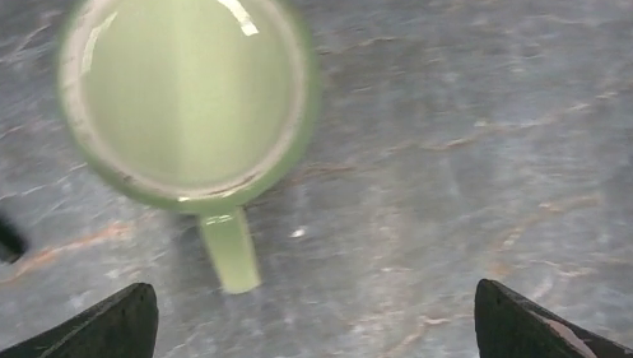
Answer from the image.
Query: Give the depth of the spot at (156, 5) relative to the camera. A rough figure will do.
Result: 6 inches
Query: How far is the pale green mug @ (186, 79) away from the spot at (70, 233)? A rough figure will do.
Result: 5 inches
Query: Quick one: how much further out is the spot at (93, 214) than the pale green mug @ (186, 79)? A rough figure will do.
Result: 3 inches
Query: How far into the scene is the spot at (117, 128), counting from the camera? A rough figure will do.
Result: 6 inches
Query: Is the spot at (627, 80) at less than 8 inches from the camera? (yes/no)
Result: no
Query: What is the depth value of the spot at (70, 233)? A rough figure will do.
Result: 10 inches
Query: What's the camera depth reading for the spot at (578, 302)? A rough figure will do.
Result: 12 inches
